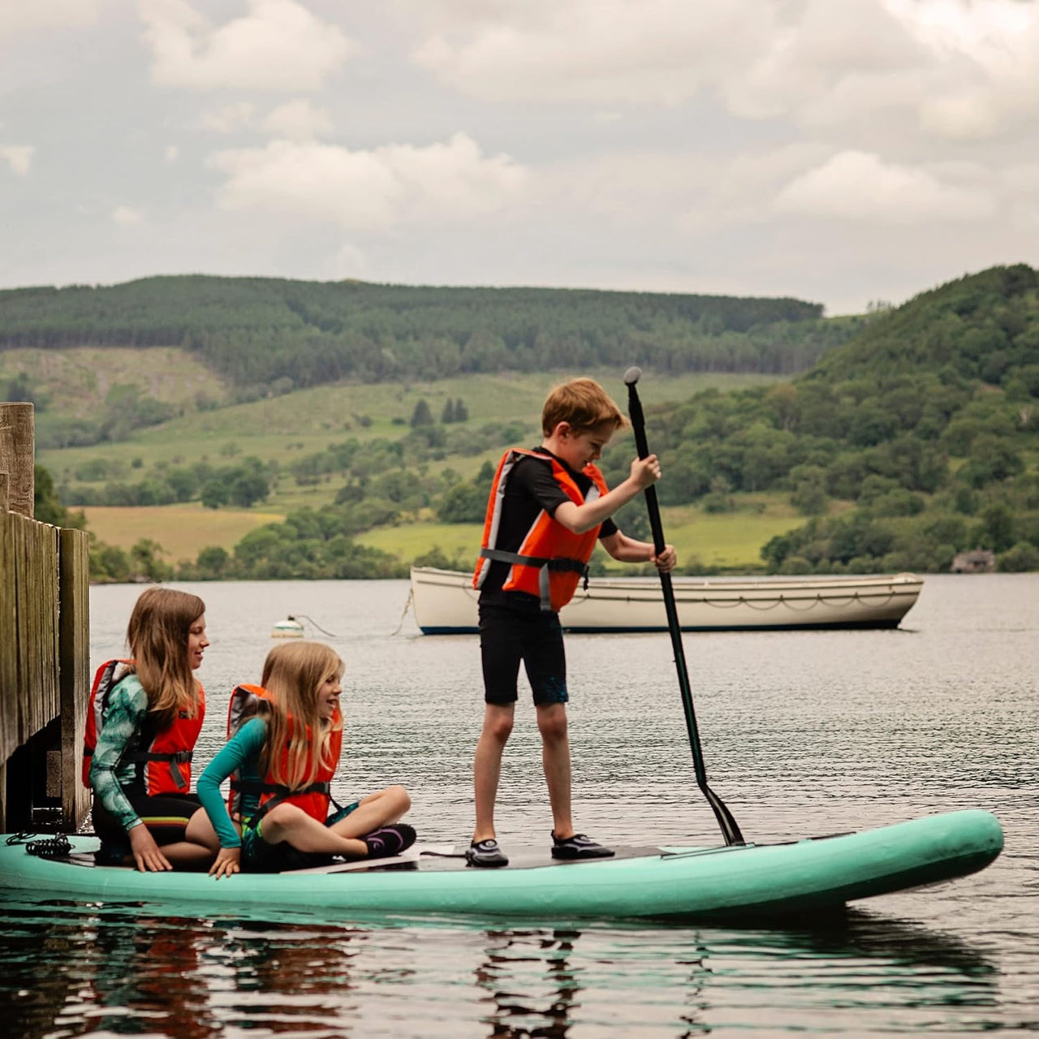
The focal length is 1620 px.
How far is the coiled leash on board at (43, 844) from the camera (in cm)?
979.7
